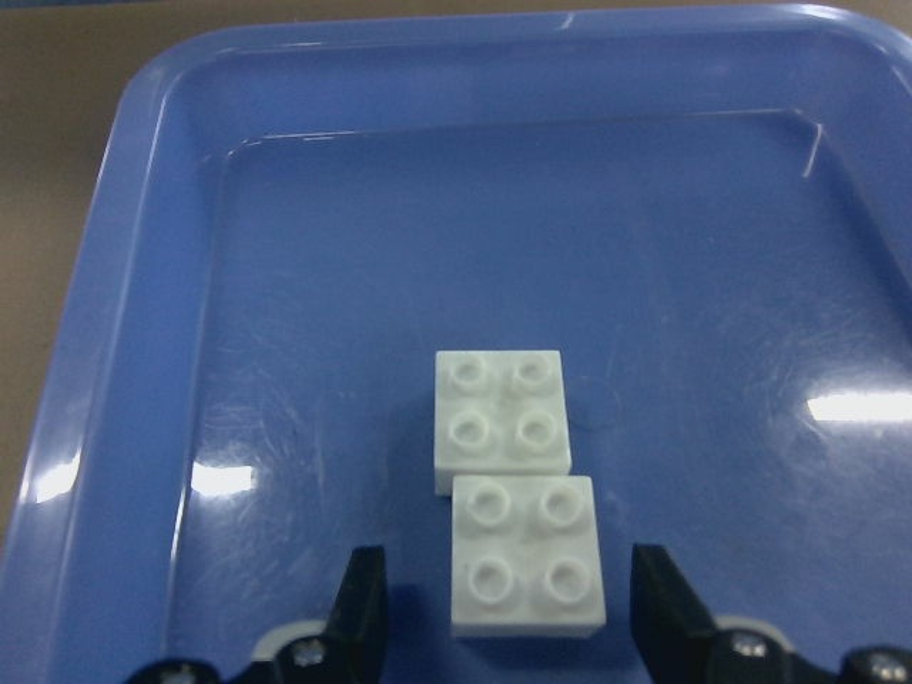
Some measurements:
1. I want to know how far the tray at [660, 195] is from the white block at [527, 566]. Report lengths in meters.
0.140 m.
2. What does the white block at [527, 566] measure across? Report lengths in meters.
0.032 m.
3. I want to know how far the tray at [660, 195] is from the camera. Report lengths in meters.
0.226 m.
